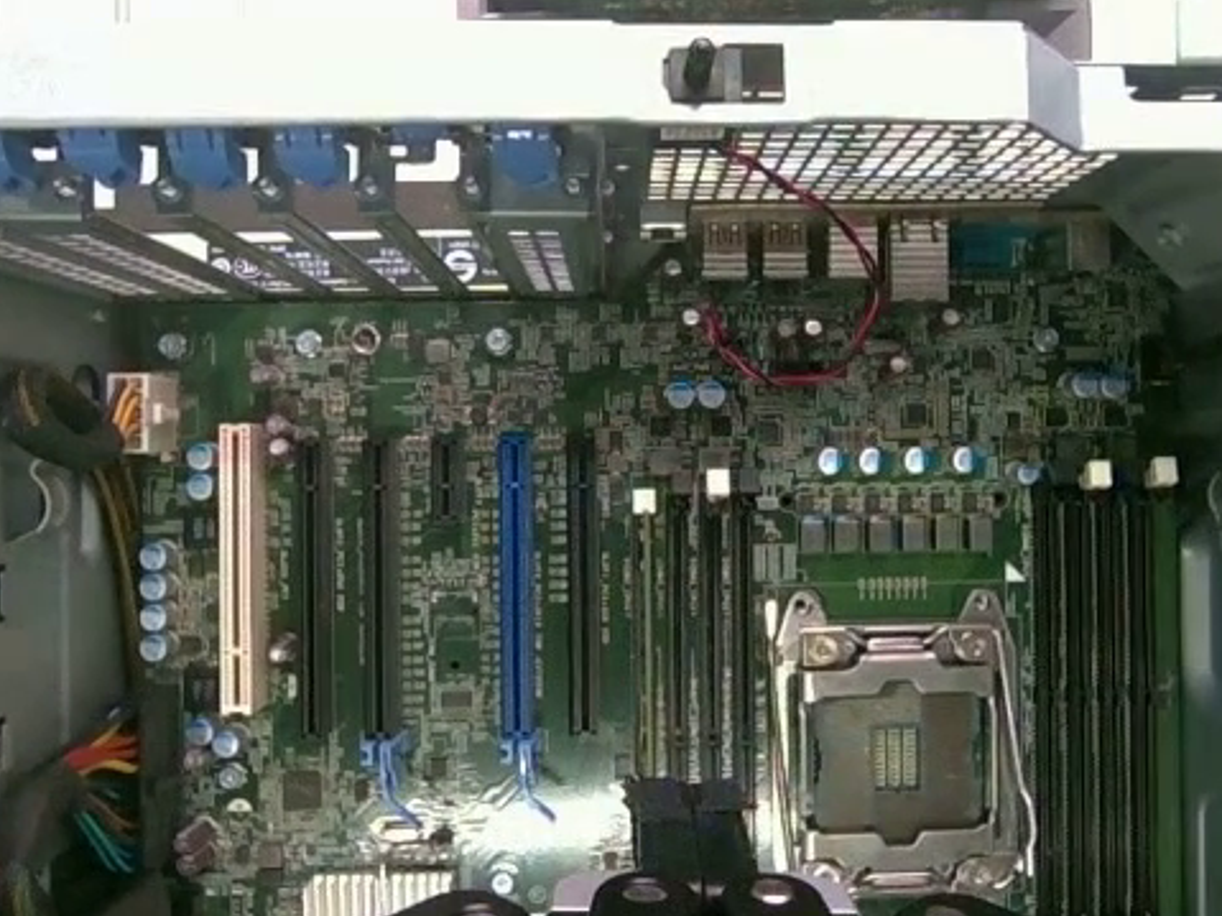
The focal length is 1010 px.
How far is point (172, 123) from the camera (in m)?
0.164
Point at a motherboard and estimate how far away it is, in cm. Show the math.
Location: (491, 565)
Edge pixels: (145, 639), (1152, 563)
Size in pixels = √((1152 - 145)² + (639 - 563)²) = 1010 px
Actual size ≈ 31.1 cm
Depth = focal length × actual size / size in pixels = 1010 × 31.1 / 1010 = 31.1 cm
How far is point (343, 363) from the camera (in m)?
0.313
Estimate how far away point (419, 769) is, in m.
0.310
